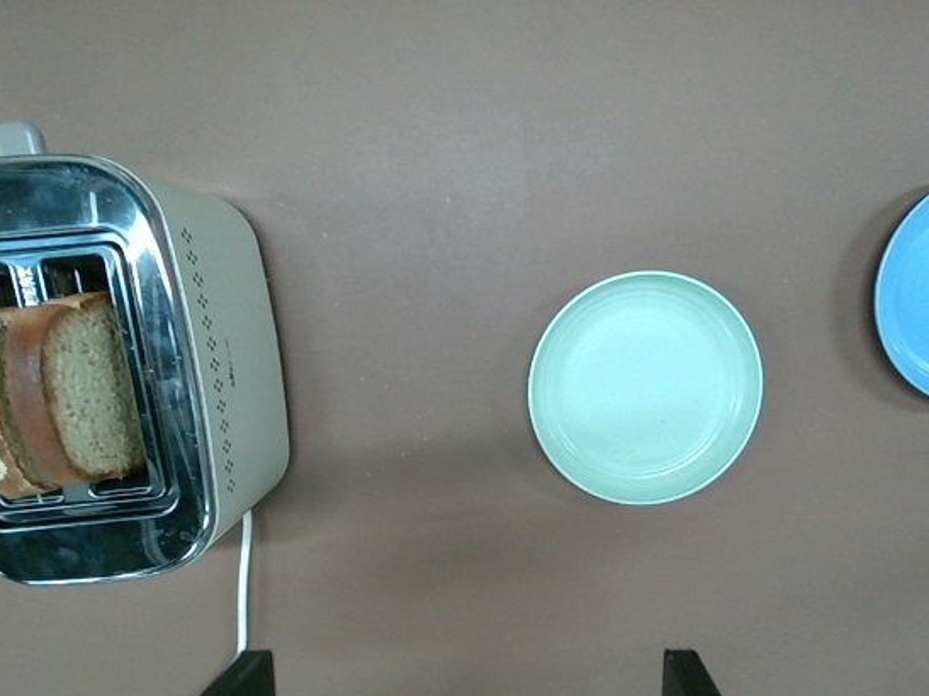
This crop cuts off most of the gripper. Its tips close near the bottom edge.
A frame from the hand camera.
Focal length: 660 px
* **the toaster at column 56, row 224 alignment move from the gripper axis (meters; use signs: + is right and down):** (-0.24, -0.15)
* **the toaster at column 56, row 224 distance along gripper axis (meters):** 0.21
